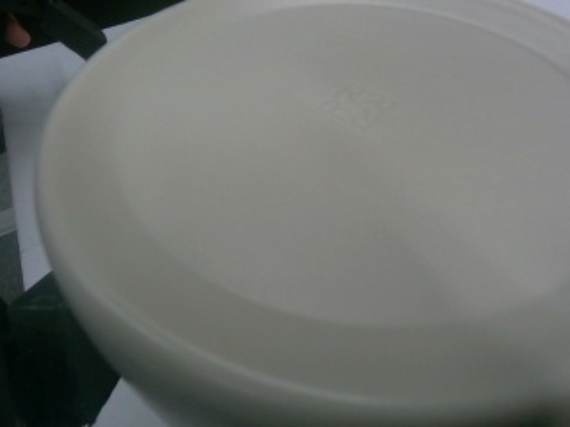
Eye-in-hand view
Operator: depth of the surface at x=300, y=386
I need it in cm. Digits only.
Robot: 4.0
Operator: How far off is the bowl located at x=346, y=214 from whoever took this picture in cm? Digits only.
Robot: 5.2
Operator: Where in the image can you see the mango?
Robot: no mango in view
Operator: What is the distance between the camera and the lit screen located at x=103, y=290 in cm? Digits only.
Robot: no lit screen visible
